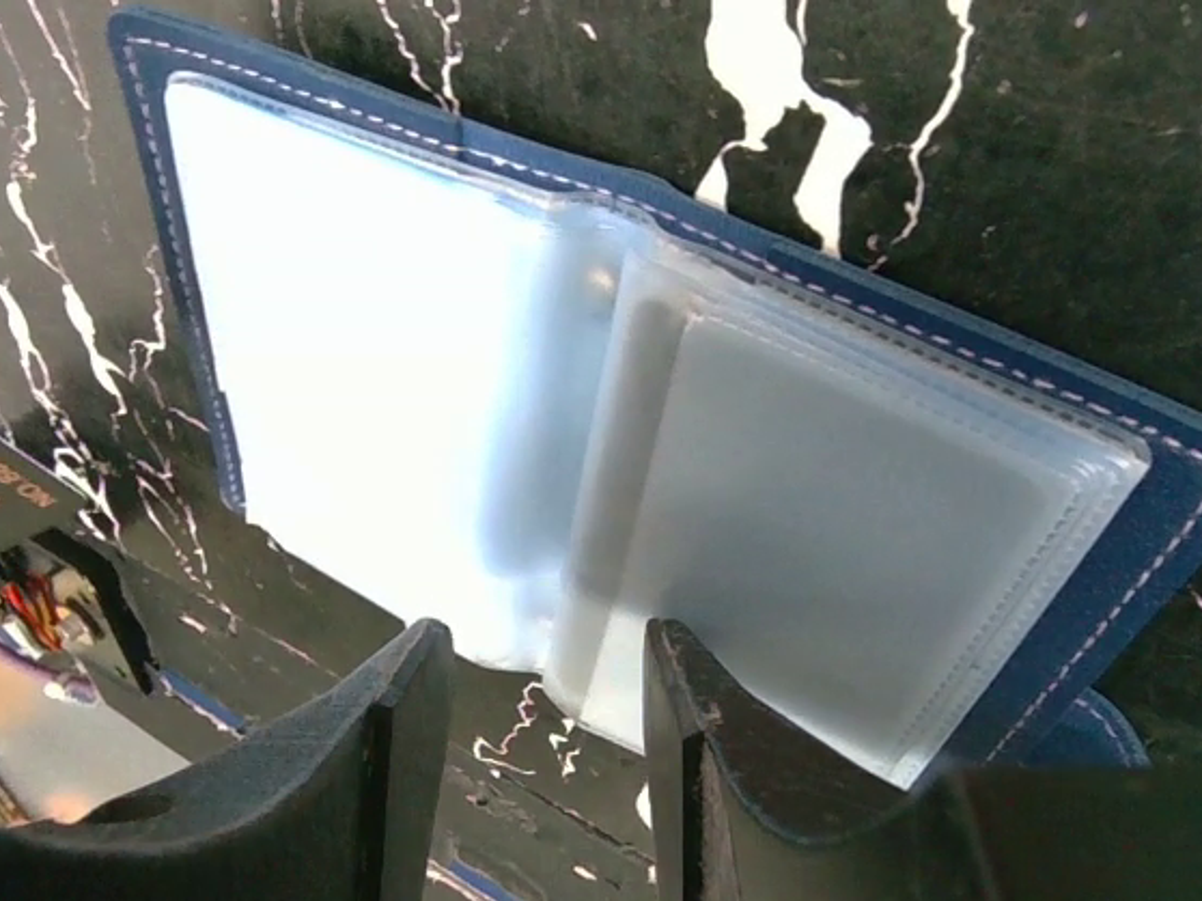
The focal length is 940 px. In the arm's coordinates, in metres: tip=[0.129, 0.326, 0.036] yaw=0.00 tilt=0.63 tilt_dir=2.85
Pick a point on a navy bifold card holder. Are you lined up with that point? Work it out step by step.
Navy bifold card holder: at (591, 419)
Where the gripper would land, going straight down: (575, 601)
Gap right in the picture ~ 0.001 m
Gap up in the picture ~ 0.035 m
Picture right, in the arm's axes = (cos(yaw), sin(yaw)) = (cos(0.00), sin(0.00)) = (1.000, 0.000)
Picture up, in the arm's axes = (-sin(yaw), cos(yaw)) = (0.000, 1.000)
Move = gap right * picture right + gap up * picture up = 0.001 * (1.000, 0.000) + 0.035 * (0.000, 1.000) = (0.001, 0.035) m
New position = tip + move = (0.129, 0.326) + (0.001, 0.035) = (0.130, 0.361) m
Length of the move = sqrt(0.001**2 + 0.035**2) = 0.035 m
Lined up (within 0.02 m)? 0.035 >= 0.02, so no
